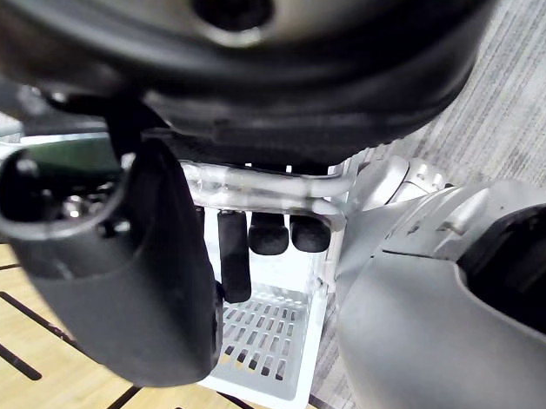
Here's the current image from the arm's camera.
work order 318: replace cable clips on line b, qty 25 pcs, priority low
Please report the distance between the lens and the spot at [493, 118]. The camera is 21 inches from the spot at [493, 118].
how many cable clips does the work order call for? 25 pcs
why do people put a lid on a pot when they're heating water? the lid keeps the heat in so the water boils faster.
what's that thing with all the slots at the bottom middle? it's a white plastic basket.
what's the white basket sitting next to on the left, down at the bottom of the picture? it's next to a light wood-look surface with dark slots in it.
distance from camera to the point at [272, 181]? 3 inches or so.
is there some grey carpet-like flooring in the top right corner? yes, there's a streaky grey floor showing there.
